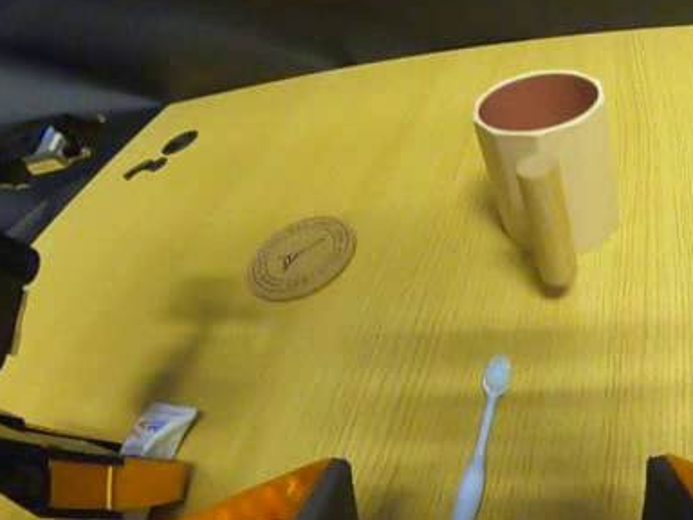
The spot at pixel <184, 111> lies at roughly 82 cm from the camera.
Between the spot at pixel <367, 121> and the spot at pixel <280, 44>, the one more in the foreground is the spot at pixel <367, 121>.
From the lens, the spot at pixel <446, 381> is about 30 cm away.
In the real scene, the spot at pixel <423, 58> and the spot at pixel <549, 181> are separated by 45 cm, point to point.
Comparing how far the spot at pixel <423, 58> and the spot at pixel <549, 181> are from the camera, the farther is the spot at pixel <423, 58>.
The distance between the lens and the spot at pixel <378, 147> is 52 cm.
The direct distance between the spot at pixel <367, 121> and the spot at pixel <184, 111> works out to 37 cm.
The Euclidean distance from the spot at pixel <378, 147> to the spot at pixel <446, 381> measures 29 cm.
